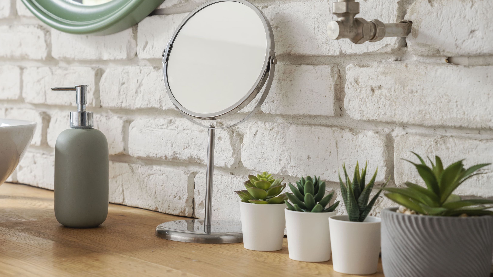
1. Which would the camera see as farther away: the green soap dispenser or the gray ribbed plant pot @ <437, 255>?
green soap dispenser
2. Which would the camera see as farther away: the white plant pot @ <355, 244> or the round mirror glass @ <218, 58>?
round mirror glass
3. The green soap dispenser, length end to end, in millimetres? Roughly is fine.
185
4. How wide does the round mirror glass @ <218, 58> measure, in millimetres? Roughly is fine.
163
